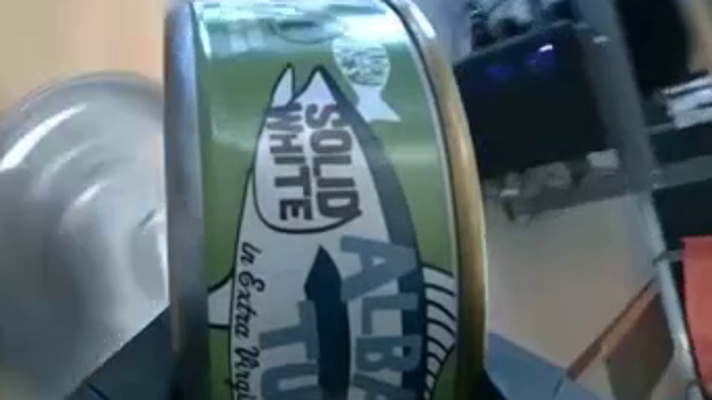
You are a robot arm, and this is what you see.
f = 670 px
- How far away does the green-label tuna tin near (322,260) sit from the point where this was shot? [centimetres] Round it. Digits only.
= 7
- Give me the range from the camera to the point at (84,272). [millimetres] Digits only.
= 137
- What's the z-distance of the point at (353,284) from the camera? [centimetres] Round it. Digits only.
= 7
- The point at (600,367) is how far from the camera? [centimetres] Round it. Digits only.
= 350
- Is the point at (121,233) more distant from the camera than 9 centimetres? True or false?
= True
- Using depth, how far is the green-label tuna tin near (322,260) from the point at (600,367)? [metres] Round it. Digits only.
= 3.72
